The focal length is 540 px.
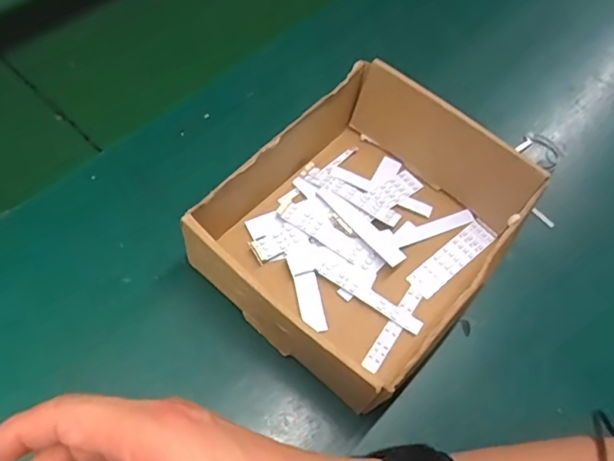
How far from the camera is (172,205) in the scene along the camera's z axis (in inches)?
16.97

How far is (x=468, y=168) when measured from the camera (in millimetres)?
434

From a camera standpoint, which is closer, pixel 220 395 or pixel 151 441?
pixel 151 441

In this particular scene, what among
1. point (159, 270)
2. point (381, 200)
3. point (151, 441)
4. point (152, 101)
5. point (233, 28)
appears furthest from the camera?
point (233, 28)

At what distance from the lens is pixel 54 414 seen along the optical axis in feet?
0.692

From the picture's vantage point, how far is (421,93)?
42.8 centimetres

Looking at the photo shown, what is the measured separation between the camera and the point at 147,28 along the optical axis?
553mm

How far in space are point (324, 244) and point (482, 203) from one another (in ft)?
0.441

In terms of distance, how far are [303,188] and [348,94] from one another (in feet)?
0.292

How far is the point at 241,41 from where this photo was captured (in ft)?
1.822

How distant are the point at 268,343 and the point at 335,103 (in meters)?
0.197

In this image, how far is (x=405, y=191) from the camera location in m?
0.461

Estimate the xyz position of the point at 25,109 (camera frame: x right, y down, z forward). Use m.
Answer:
(-0.258, -0.111, 0.482)

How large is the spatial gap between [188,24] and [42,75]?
156 mm

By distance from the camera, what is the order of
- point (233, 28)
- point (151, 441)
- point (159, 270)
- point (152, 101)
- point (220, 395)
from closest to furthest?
point (151, 441)
point (220, 395)
point (159, 270)
point (152, 101)
point (233, 28)

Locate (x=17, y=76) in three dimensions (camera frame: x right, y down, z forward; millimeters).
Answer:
(-275, -146, 498)

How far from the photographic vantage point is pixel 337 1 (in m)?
0.562

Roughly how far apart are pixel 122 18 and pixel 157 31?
3.9 cm

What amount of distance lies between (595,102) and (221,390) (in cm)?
45.3

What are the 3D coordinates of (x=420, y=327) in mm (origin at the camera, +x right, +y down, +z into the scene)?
(83, 71, 397)

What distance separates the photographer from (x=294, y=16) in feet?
1.841

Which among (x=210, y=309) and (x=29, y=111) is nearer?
(x=210, y=309)

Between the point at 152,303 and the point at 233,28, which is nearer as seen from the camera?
the point at 152,303
